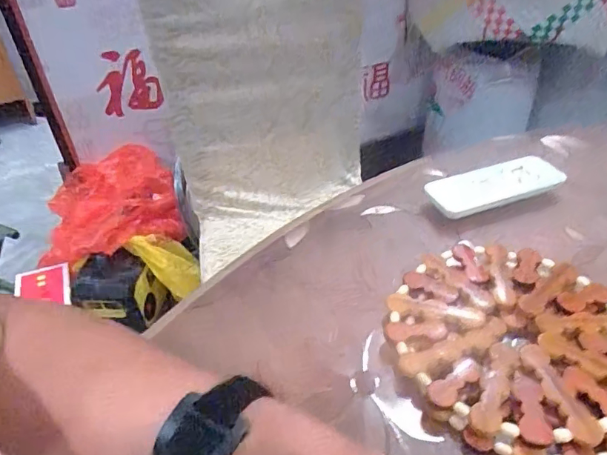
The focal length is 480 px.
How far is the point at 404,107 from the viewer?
164.9 centimetres

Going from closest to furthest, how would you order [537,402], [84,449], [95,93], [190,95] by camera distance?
[84,449] < [537,402] < [190,95] < [95,93]

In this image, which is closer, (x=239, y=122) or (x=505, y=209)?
(x=505, y=209)

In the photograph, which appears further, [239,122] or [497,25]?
[497,25]

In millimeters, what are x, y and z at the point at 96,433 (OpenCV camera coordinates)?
(-107, 106, 247)

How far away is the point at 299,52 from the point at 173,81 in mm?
255

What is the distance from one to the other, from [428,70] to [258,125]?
71.2 cm

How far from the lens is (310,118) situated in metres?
1.033

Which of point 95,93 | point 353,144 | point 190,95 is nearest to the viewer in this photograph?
point 190,95

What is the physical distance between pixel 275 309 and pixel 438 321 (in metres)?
0.120

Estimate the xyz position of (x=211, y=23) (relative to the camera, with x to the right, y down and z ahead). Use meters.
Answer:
(-0.166, -0.369, 0.874)

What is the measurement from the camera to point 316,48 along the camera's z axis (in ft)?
3.150

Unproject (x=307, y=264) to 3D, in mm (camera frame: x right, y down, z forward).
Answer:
(3, 31, 394)

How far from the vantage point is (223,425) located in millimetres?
220

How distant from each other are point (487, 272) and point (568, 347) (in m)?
0.078

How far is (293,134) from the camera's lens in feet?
3.404

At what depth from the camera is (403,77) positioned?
1545mm

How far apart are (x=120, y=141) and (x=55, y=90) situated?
26.0 centimetres

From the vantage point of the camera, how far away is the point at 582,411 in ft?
0.882

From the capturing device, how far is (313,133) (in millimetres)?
1043

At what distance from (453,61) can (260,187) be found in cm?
69.7

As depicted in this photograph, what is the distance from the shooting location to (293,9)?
88.8 cm
